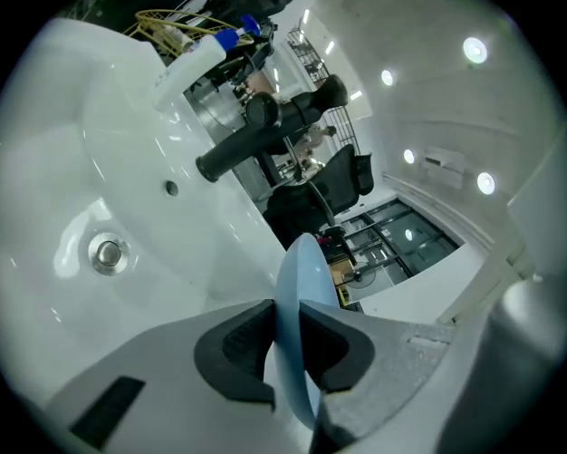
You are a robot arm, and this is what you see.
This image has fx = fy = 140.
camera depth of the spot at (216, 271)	0.195 m
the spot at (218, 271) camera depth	0.196 m
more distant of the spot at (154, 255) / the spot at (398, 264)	The spot at (398, 264)
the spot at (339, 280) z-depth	2.977 m
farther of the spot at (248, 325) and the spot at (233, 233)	The spot at (233, 233)
